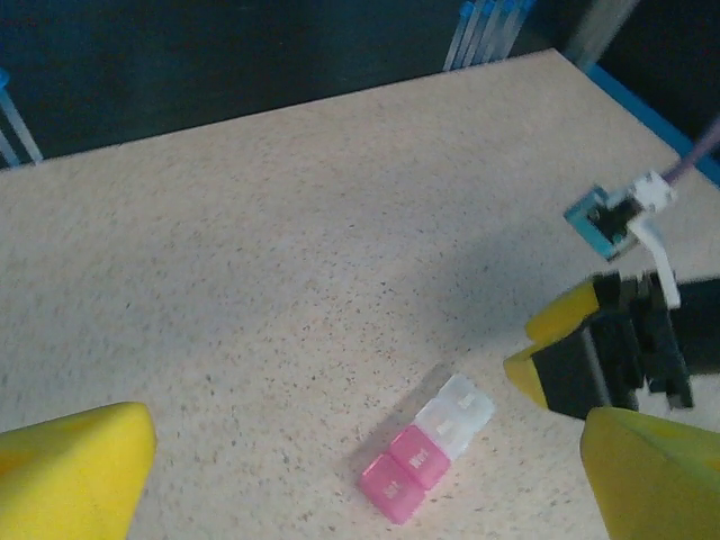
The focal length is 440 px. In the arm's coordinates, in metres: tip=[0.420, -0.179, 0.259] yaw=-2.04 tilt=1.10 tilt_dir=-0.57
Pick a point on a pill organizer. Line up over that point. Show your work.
Pill organizer: at (396, 483)
Spot straight below the gripper: (290, 527)
Offset right in the image ≈ 0.066 m
Offset up in the image ≈ 0.027 m
Image right, in the arm's axes = (cos(yaw), sin(yaw)) = (cos(-2.04), sin(-2.04)) = (-0.452, -0.892)
Image up, in the arm's axes = (-sin(yaw), cos(yaw)) = (0.892, -0.452)
Move = offset right × image right + offset up × image up = 0.066 × (-0.452, -0.892) + 0.027 × (0.892, -0.452) = (-0.006, -0.071) m
Target = tip + move = (0.420, -0.179) + (-0.006, -0.071) = (0.414, -0.250) m
Length of the move = √((-0.006)² + (-0.071)²) = 0.071 m
Lined up to begin with (within 0.02 m)? 0.071 ≥ 0.02, so no
